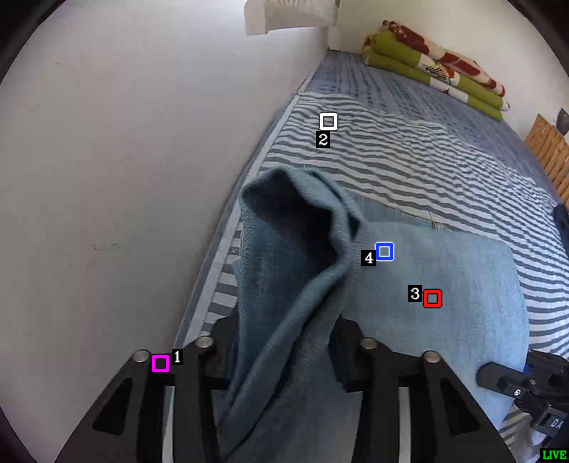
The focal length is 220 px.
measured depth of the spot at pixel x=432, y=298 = 187 millimetres.
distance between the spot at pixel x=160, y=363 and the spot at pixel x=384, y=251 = 214 millimetres.
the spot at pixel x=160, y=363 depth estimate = 66 millimetres.
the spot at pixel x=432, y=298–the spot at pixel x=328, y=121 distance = 403 millimetres.
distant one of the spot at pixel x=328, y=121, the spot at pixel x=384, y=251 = The spot at pixel x=328, y=121.
